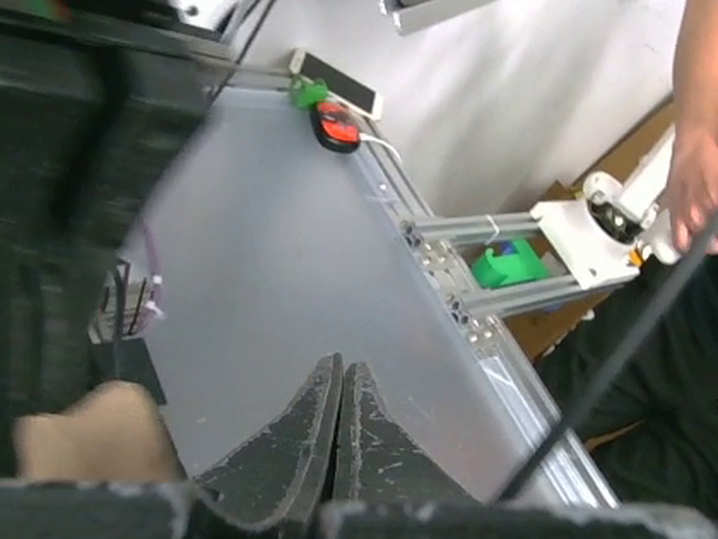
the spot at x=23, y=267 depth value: 14 centimeters.
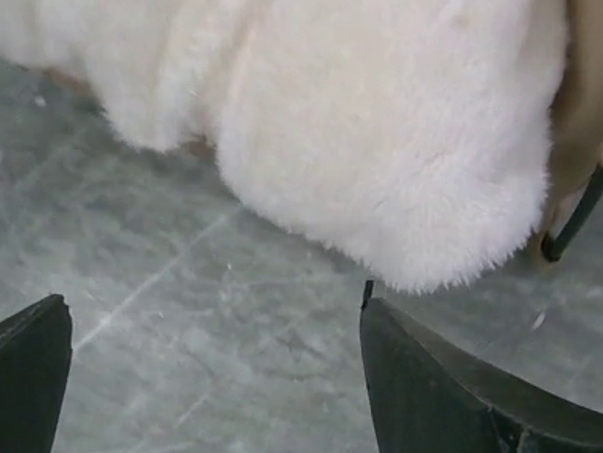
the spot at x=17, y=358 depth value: 11 centimeters.
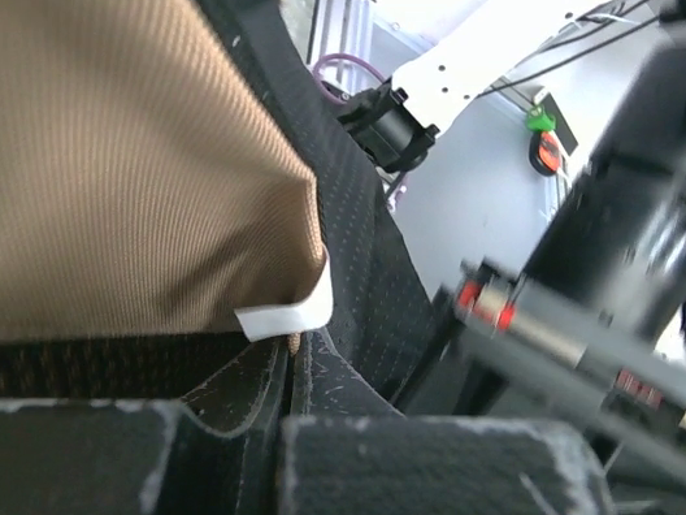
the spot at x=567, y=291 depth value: 19 centimeters.
